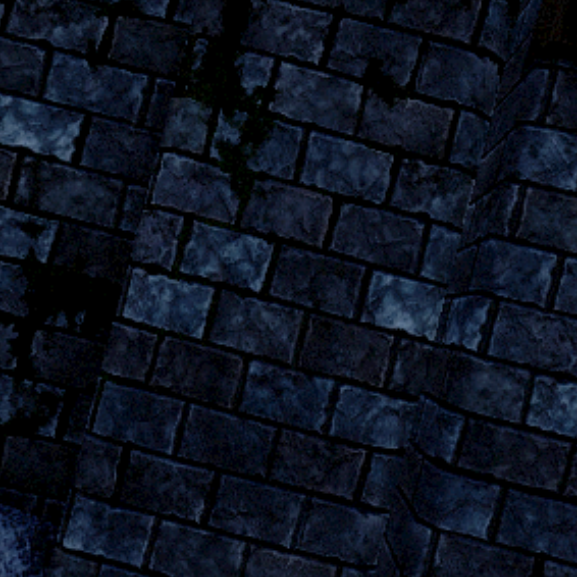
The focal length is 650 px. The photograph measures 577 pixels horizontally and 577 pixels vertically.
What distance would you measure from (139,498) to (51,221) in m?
1.03

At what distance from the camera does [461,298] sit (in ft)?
7.34

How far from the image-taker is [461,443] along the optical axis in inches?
78.8

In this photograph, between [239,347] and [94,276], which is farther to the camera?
[94,276]

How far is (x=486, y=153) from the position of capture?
2.47m

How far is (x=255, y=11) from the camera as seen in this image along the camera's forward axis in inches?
82.3

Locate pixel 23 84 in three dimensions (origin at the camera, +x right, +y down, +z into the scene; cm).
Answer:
(-95, -72, 238)

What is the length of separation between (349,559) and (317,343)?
0.68 m

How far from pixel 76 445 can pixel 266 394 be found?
777mm

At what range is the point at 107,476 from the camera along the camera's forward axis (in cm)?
201

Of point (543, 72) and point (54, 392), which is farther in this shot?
point (54, 392)

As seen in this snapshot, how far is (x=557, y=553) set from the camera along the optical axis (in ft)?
6.49

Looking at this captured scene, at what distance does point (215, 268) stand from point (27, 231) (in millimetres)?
780

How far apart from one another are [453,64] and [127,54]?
3.75ft

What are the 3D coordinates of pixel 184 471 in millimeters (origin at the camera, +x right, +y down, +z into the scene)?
(-322, 575, 2006)

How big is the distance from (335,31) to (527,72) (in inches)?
25.8

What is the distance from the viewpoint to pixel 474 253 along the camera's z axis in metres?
2.24

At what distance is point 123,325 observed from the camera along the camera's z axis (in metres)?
2.04

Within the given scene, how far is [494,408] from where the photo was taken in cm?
201

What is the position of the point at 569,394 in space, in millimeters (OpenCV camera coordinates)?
(877, 333, 2007)
